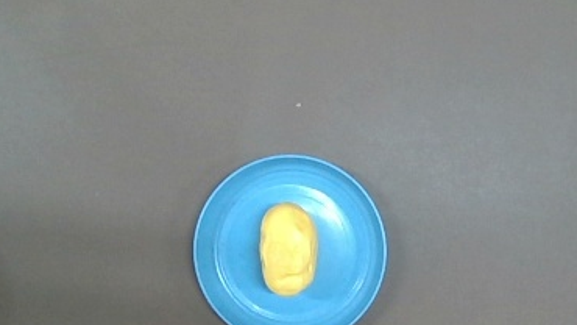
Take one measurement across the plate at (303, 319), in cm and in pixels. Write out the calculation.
Actual size ~ 19.7 cm
Edges: (194, 250), (385, 250)
Size in the image = 385 - 194 = 191 px
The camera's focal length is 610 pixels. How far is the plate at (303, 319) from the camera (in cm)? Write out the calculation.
Distance = focal length * actual size / size in the image = 610 * 19.7 / 191 = 62.9 cm
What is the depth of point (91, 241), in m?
0.638
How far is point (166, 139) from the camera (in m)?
0.631
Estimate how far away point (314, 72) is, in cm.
62.8
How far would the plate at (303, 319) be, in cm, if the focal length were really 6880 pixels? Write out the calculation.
Distance = focal length * actual size / size in the image = 6880 * 19.7 / 191 = 709.6 cm
